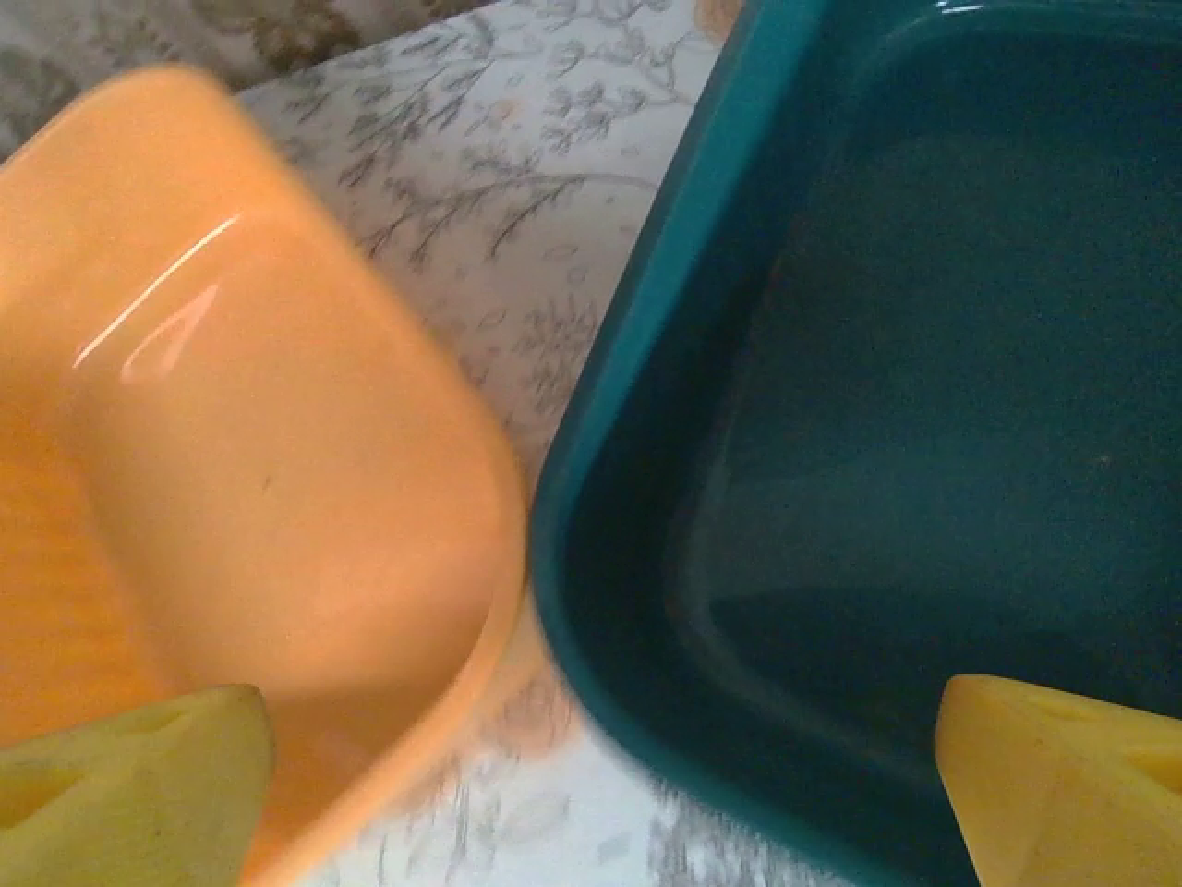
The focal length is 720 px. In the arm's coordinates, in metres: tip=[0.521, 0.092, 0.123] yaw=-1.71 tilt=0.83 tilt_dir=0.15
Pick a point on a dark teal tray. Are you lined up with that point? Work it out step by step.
Dark teal tray: at (863, 462)
Going straight down, the gripper lands at: (719, 710)
Offset right in the picture ≈ 0.042 m
Offset up in the picture ≈ 0.060 m
Picture right, in the arm's axes = (cos(yaw), sin(yaw)) = (cos(-1.71), sin(-1.71)) = (-0.139, -0.990)
Picture up, in the arm's axes = (-sin(yaw), cos(yaw)) = (0.990, -0.139)
Move = offset right * picture right + offset up * picture up = 0.042 * (-0.139, -0.990) + 0.060 * (0.990, -0.139) = (0.054, -0.050) m
Goal = tip + move = (0.521, 0.092) + (0.054, -0.050) = (0.575, 0.042) m
Distance to move = sqrt(0.054^2 + (-0.050)^2) = 0.074 m
Lined up (within 0.02 m)? 0.074 >= 0.02, so no
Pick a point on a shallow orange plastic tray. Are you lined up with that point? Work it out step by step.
Shallow orange plastic tray: at (261, 488)
Going straight down, the gripper lands at: (719, 710)
Offset right in the picture ≈ -0.151 m
Offset up in the picture ≈ 0.074 m
Picture right, in the arm's axes = (cos(yaw), sin(yaw)) = (cos(-1.71), sin(-1.71)) = (-0.139, -0.990)
Picture up, in the arm's axes = (-sin(yaw), cos(yaw)) = (0.990, -0.139)
Move = offset right * picture right + offset up * picture up = -0.151 * (-0.139, -0.990) + 0.074 * (0.990, -0.139) = (0.094, 0.139) m
Goal = tip + move = (0.521, 0.092) + (0.094, 0.139) = (0.615, 0.231) m
Distance to move = sqrt(0.094^2 + 0.139^2) = 0.168 m
Lined up (within 0.02 m)? 0.168 >= 0.02, so no
